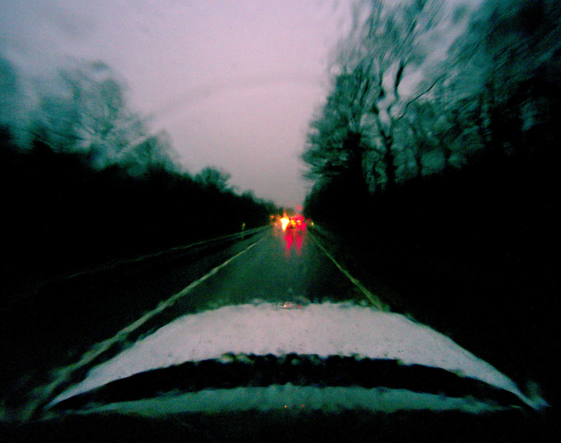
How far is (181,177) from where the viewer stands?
31751 mm

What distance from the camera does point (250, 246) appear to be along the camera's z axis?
12.3 meters

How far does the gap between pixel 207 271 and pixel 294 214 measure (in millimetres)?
18773

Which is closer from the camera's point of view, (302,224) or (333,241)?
(333,241)

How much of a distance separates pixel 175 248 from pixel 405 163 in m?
19.1

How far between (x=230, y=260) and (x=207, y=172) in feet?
115

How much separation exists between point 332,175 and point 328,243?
66.8 ft

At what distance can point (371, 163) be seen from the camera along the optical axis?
20335mm

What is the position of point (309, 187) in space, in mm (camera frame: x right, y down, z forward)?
(4214, -4879, 32613)

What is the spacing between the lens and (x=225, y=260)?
786 cm

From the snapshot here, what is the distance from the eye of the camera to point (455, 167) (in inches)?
430

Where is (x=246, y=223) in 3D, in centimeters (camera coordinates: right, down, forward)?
(-456, 32, 3055)

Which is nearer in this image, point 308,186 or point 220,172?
point 308,186

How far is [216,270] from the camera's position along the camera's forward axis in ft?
22.5

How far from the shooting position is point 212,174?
4016 centimetres

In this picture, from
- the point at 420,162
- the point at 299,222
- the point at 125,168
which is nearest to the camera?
the point at 420,162

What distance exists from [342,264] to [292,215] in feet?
58.3

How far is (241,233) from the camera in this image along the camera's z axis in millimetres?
30252

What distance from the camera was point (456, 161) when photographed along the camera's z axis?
1218 cm

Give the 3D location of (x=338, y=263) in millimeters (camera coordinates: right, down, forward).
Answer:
(1903, 1340, 7350)

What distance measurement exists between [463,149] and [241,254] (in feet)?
39.2

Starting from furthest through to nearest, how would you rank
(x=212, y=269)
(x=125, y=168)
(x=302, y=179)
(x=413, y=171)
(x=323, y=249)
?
(x=302, y=179) → (x=125, y=168) → (x=413, y=171) → (x=323, y=249) → (x=212, y=269)

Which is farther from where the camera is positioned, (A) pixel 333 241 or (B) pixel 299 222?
(B) pixel 299 222
